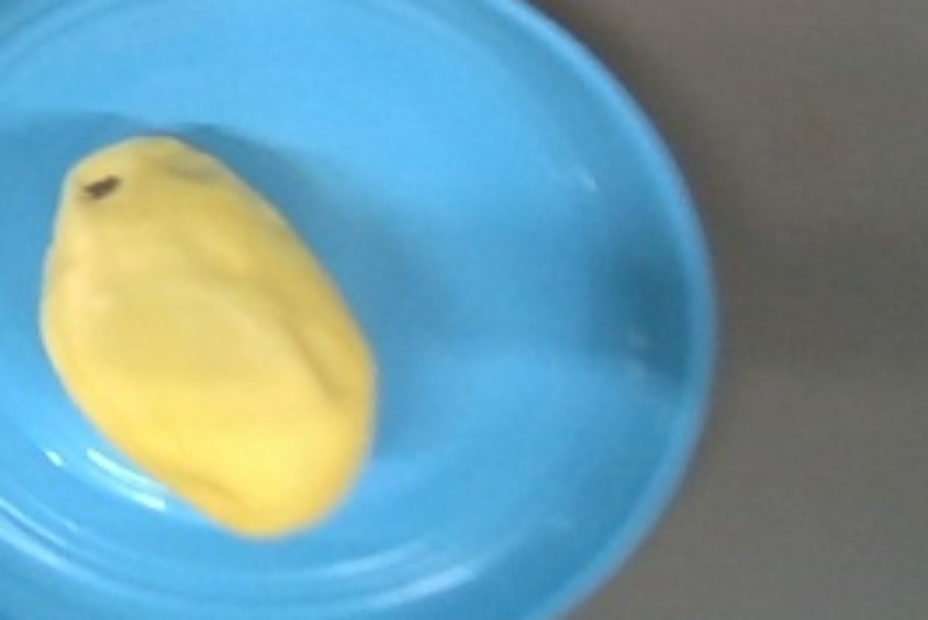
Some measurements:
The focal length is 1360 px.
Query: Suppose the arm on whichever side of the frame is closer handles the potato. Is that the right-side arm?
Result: No.
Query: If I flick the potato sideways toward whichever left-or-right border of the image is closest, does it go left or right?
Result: Left.
